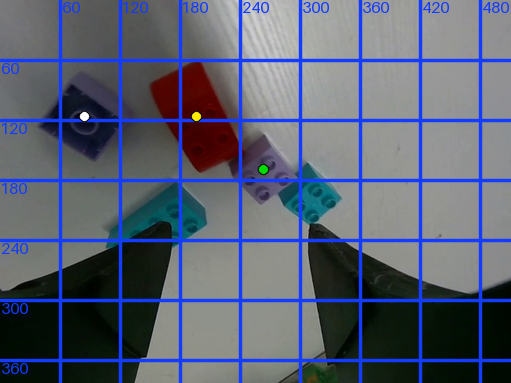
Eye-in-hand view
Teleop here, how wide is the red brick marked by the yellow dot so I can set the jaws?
3 centimeters
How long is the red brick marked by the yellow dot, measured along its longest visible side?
6 centimeters
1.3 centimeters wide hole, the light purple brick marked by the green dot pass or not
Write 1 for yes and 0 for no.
0
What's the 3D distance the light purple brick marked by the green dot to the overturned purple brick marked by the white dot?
10 centimeters
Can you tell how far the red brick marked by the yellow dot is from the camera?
17 centimeters
